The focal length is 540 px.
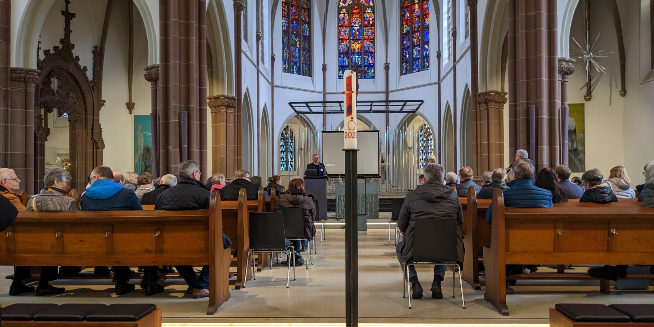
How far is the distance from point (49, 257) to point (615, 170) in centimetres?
625

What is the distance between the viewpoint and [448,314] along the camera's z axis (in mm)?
4246

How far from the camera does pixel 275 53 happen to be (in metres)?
23.2

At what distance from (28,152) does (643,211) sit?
35.9 feet

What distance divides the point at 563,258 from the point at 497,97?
1092 cm

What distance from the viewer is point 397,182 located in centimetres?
1802

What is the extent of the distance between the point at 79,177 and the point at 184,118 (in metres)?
6.78

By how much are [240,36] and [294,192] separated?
10.3 meters

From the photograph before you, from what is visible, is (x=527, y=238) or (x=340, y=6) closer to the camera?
(x=527, y=238)

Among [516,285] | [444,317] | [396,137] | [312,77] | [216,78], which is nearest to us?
[444,317]

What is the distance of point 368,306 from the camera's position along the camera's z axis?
4531mm

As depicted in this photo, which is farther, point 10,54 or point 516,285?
point 10,54

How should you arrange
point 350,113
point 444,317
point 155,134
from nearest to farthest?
1. point 350,113
2. point 444,317
3. point 155,134

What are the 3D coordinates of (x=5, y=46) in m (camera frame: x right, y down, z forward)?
(-6.44, -2.36, 10.75)

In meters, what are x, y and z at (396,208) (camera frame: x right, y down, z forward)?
(1.16, 0.75, 8.84)

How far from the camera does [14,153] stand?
35.2ft

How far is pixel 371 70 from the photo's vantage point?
992 inches

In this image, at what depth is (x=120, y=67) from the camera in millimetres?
16297

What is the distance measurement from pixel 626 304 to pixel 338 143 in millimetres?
10492

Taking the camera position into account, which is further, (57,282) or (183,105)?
(183,105)

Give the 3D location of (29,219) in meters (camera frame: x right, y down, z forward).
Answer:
(-2.57, 0.48, 4.64)

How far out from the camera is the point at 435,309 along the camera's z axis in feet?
14.5

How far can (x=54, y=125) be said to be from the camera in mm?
15828
